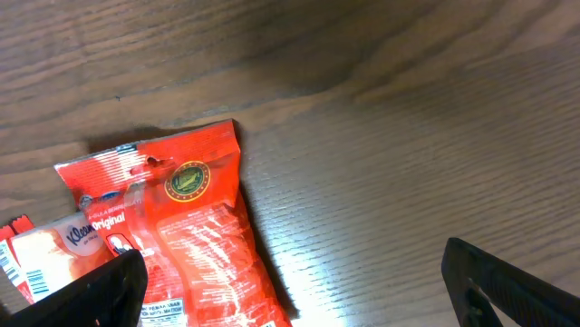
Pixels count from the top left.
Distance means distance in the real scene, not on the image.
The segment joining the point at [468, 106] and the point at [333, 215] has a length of 11.9 cm.
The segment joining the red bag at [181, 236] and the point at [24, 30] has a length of 17.8 cm.
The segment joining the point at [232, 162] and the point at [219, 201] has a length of 2.6 cm.
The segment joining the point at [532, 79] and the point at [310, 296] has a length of 21.5 cm.
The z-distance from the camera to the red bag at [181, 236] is 17.4 cm.
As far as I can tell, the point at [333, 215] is 20.9 cm from the camera.
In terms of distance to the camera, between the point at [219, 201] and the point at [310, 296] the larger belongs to the point at [310, 296].
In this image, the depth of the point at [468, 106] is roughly 20.0 cm.
